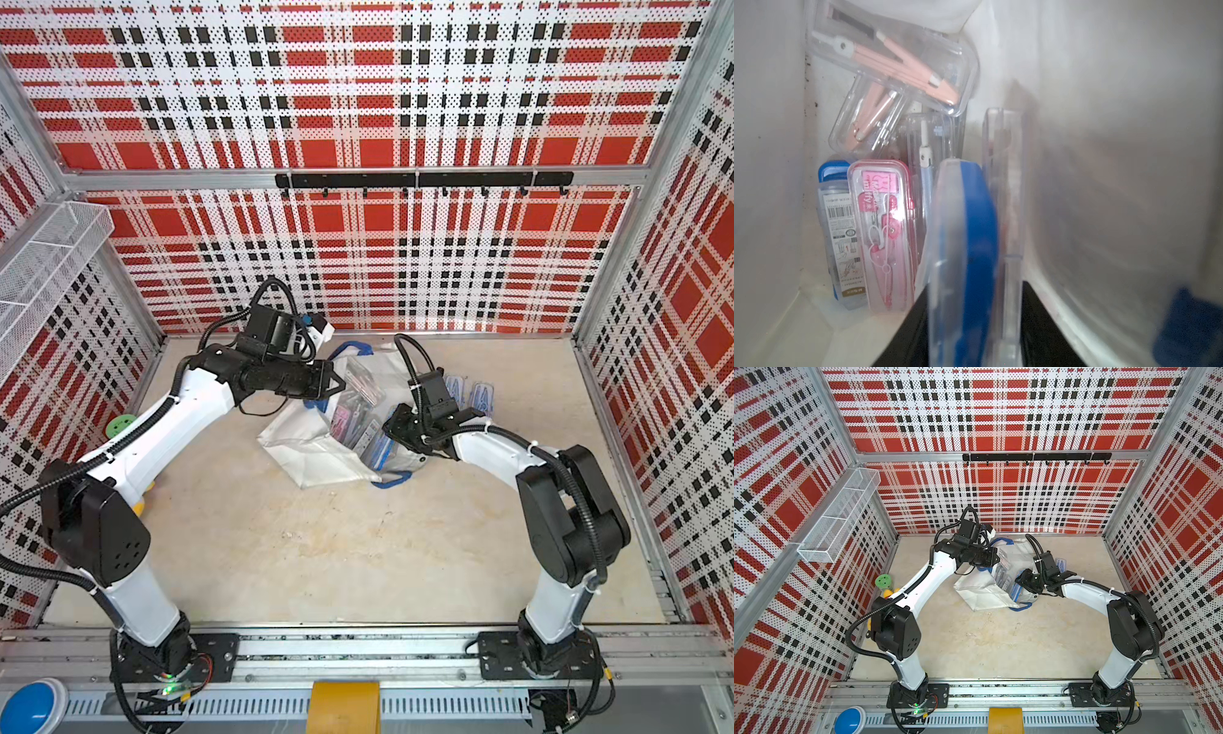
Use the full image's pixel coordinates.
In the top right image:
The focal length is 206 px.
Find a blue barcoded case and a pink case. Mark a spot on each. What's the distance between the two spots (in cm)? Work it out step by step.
Blue barcoded case: pixel (837, 223), depth ≈ 18.1 cm
Pink case: pixel (884, 235), depth ≈ 17.5 cm
Difference across the image ≈ 4.5 cm
Depth difference = 18.1 − 17.5 = 0.6 cm
Total distance = √(difference across the image² + depth difference²) = √(4.5² + 0.6²) = 4.5 cm
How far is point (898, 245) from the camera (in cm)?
17.7
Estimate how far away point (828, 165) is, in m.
0.172
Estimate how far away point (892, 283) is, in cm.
19.0
